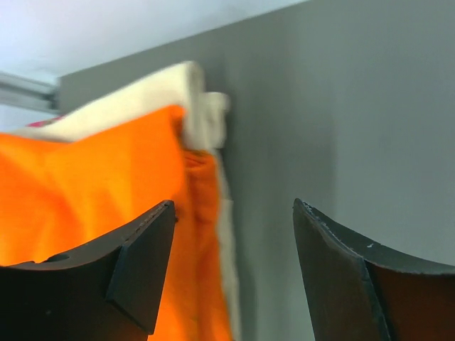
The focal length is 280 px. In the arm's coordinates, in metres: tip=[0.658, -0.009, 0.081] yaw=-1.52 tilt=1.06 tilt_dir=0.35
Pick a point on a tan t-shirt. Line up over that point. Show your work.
Tan t-shirt: at (143, 99)
Where the gripper would land: (264, 205)
Error right in the image ≈ -0.061 m
Error up in the image ≈ 0.068 m
Image right, in the arm's axes = (cos(yaw), sin(yaw)) = (cos(-1.52), sin(-1.52)) = (0.051, -0.999)
Image up, in the arm's axes = (-sin(yaw), cos(yaw)) = (0.999, 0.051)
Move = error right × image right + error up × image up = -0.061 × (0.051, -0.999) + 0.068 × (0.999, 0.051) = (0.065, 0.064) m
New position = tip + move = (0.658, -0.009) + (0.065, 0.064) = (0.723, 0.055) m
Distance to move = √(0.065² + 0.064²) = 0.091 m
Lined up already (within 0.02 m)? 0.091 ≥ 0.02, so no
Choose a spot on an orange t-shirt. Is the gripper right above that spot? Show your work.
Orange t-shirt: at (86, 185)
Where the gripper would land: (264, 205)
Error right in the image ≈ -0.096 m
Error up in the image ≈ 0.014 m
Image right, in the arm's axes = (cos(yaw), sin(yaw)) = (cos(-1.52), sin(-1.52)) = (0.051, -0.999)
Image up, in the arm's axes = (-sin(yaw), cos(yaw)) = (0.999, 0.051)
Move = error right × image right + error up × image up = -0.096 × (0.051, -0.999) + 0.014 × (0.999, 0.051) = (0.009, 0.097) m
New position = tip + move = (0.658, -0.009) + (0.009, 0.097) = (0.667, 0.088) m
Distance to move = √(0.009² + 0.097²) = 0.097 m
Lined up (within 0.02 m)? 0.097 ≥ 0.02, so no
